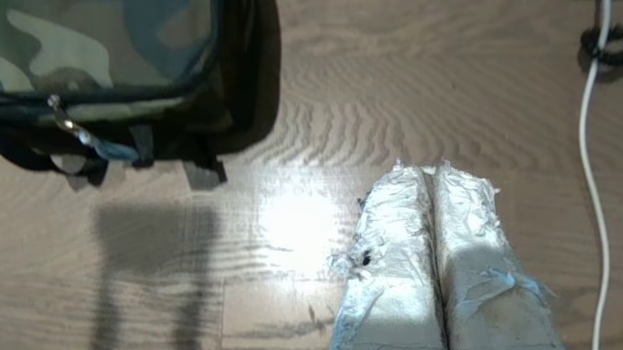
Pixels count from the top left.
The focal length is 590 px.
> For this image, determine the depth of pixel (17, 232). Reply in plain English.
Pixel (17, 232) sits 0.711 m from the camera.
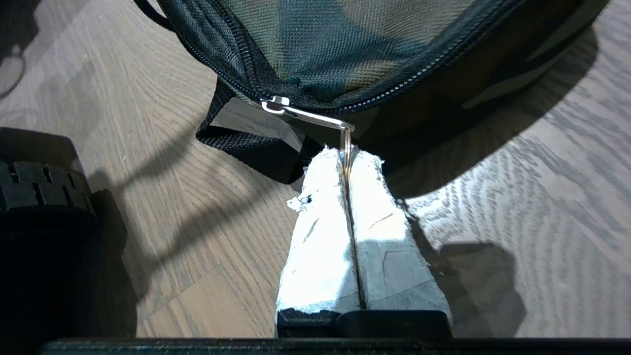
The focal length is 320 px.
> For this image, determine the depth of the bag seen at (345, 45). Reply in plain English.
The bag seen at (345, 45) sits 0.123 m from the camera.
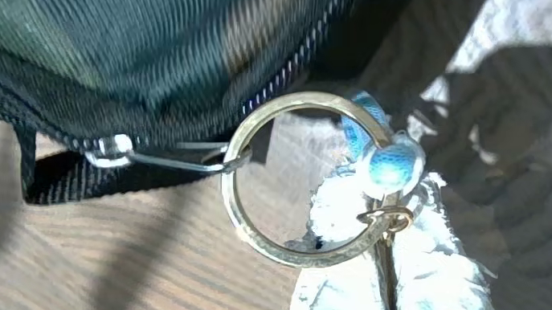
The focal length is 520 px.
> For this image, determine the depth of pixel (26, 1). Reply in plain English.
Pixel (26, 1) sits 0.114 m from the camera.
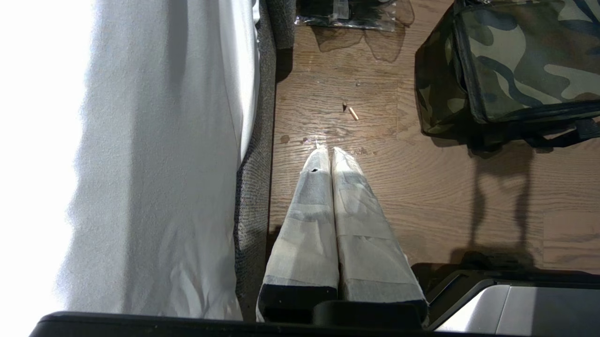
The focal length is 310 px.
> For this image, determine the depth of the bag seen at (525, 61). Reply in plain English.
The bag seen at (525, 61) sits 0.489 m from the camera.
